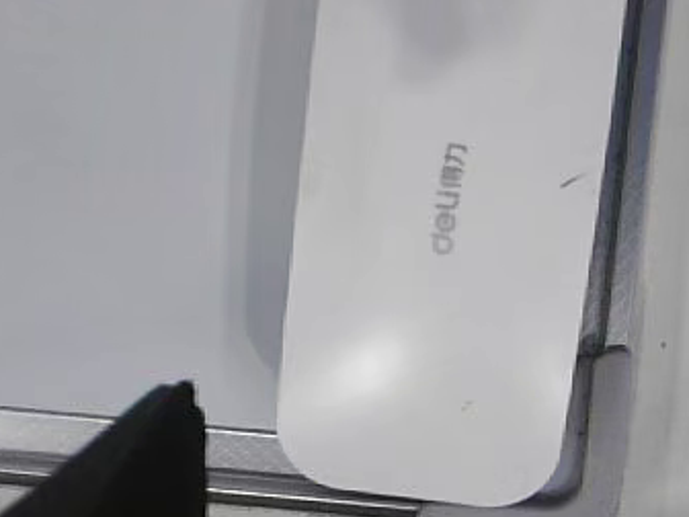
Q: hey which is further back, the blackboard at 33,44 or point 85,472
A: The blackboard at 33,44
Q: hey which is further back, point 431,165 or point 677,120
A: Point 677,120
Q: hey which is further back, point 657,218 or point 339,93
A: Point 657,218
